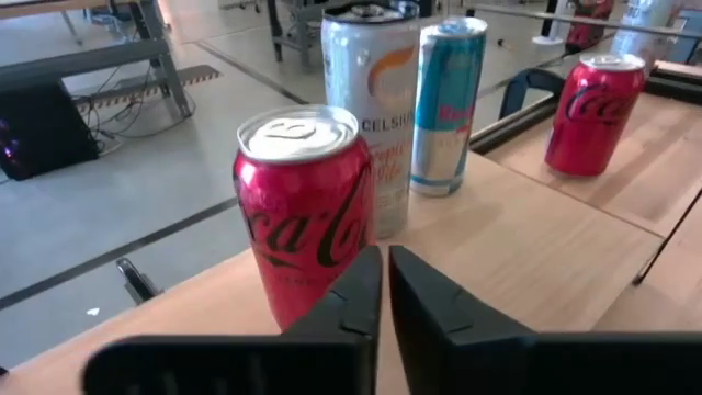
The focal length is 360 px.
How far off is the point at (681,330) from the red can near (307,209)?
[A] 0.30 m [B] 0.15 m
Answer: A
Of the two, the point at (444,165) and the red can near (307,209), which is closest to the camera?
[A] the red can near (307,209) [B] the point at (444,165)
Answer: A
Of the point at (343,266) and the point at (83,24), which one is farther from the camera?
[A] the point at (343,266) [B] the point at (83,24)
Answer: B
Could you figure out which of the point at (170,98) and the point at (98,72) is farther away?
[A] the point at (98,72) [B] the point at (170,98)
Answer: B
